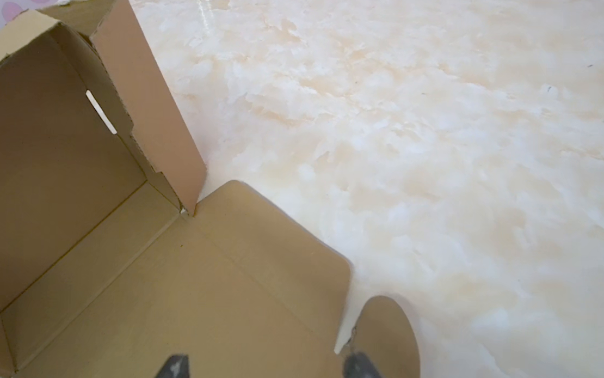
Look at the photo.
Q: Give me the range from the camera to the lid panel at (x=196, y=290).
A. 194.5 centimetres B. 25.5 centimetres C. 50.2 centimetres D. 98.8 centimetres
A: B.
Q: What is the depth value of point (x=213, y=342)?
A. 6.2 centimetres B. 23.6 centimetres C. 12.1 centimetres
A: B.
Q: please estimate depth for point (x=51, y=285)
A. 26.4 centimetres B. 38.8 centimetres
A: A.
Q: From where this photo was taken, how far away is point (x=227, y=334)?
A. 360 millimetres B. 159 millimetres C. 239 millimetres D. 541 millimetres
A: C.
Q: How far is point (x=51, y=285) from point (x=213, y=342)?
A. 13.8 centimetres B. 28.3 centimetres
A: A.
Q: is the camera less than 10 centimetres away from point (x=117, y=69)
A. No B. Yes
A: A.
